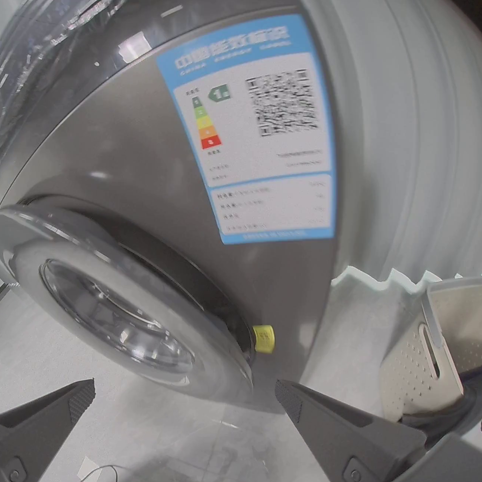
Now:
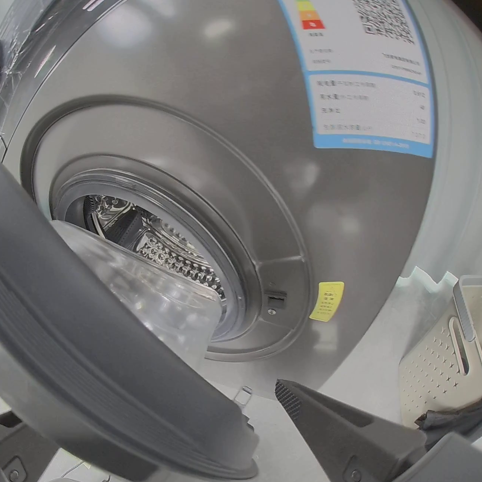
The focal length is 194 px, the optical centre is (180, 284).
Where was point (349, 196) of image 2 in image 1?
[256, 272]
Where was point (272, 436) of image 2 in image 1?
[259, 443]
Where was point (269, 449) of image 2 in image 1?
[256, 456]
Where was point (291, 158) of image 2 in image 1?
[207, 249]
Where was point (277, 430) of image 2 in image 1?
[263, 438]
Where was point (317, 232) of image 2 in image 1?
[239, 294]
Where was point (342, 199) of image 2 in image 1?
[252, 274]
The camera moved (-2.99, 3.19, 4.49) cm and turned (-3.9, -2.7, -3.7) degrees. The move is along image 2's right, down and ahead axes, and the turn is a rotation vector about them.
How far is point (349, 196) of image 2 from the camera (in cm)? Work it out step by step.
Match in image 1: (256, 272)
Lens distortion: too large to triangulate
Depth by eye ~ 7.5 cm
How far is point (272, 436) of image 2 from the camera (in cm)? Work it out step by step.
Match in image 1: (259, 443)
Lens distortion: too large to triangulate
Depth by eye ~ 40.6 cm
